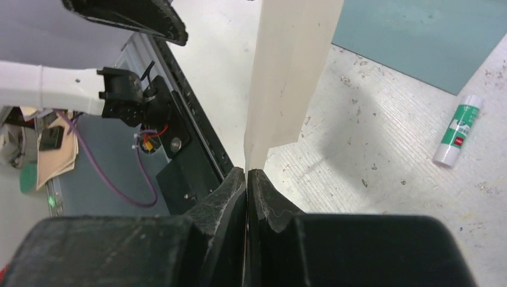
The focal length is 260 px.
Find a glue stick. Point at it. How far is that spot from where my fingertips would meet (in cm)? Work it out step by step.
Where the fingertips would meet: at (246, 175), depth ≈ 14.9 cm
Glue stick: at (467, 112), depth ≈ 27.9 cm
Ahead = object depth - fingertip depth = 27.9 - 14.9 = 13.0 cm
Right of the fingertips ≈ 23.8 cm
Down from the fingertips ≈ -5.2 cm
Straight-line distance = sqrt(ahead^2 + right^2 + down^2) = sqrt(13.0^2 + 23.8^2 + (-5.2)^2) = 27.6 cm
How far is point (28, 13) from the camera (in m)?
0.55
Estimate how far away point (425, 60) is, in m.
0.32
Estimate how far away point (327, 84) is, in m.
0.39
